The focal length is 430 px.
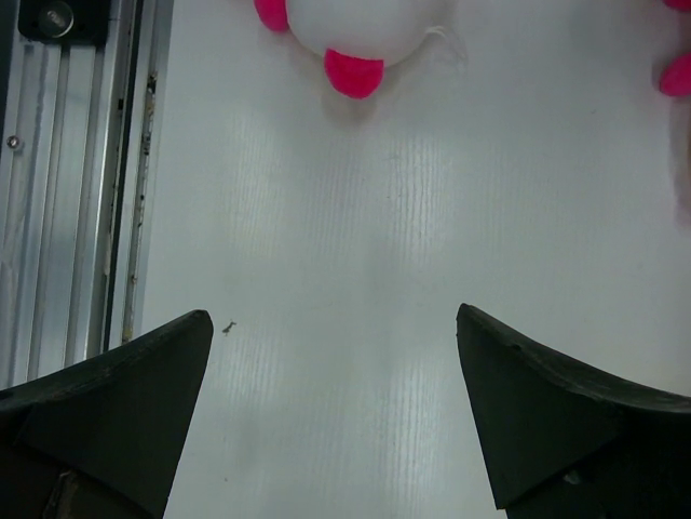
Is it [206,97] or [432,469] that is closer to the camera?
[432,469]

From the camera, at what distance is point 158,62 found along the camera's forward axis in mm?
348

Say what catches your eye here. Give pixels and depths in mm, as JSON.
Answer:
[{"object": "metal rail", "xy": [76, 162], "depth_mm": 343}]

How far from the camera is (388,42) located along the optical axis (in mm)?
278

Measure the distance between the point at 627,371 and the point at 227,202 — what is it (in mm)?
325

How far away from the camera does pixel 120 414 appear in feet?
0.30

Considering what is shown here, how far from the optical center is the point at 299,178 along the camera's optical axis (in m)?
0.33

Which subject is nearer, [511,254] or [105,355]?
[105,355]

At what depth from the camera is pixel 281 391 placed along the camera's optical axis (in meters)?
0.32

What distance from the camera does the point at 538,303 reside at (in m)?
0.31

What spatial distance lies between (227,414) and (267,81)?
261 millimetres

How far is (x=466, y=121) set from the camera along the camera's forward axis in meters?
0.33

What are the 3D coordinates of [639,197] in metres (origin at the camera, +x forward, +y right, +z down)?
(0.313, 0.216, -0.048)

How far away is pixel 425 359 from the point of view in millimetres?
317

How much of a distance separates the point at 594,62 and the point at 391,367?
27.7 centimetres

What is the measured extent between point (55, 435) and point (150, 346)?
3.6 centimetres

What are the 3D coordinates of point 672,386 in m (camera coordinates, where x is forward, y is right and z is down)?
(0.304, 0.234, 0.089)

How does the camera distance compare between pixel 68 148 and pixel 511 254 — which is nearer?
pixel 511 254
